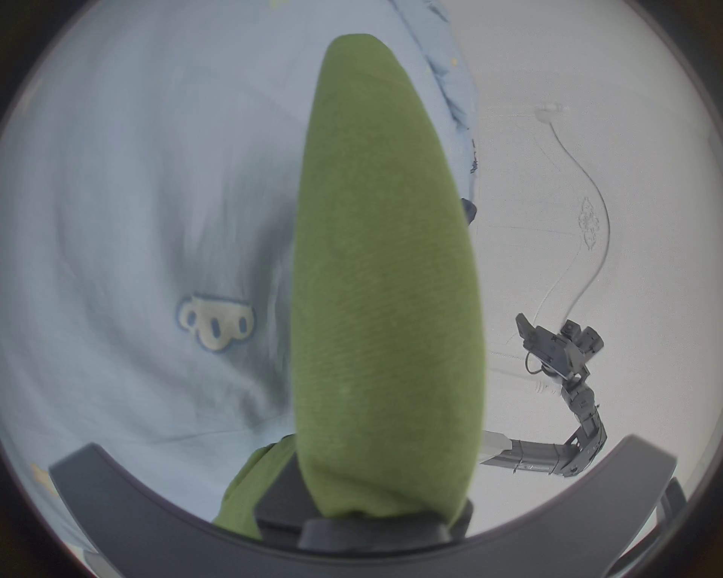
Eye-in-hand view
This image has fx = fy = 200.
Which is nearer to the camera, would you say: point column 510, row 285 or point column 249, row 231? Return JSON.
Answer:
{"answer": "point column 249, row 231"}
Which is at less depth: point column 450, row 137 or point column 521, row 398? Return JSON.
Answer:
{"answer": "point column 450, row 137"}
What distance is point column 247, row 195 from the camera at? (in mm) A rough figure will do. Return JSON.
Answer:
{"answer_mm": 109}
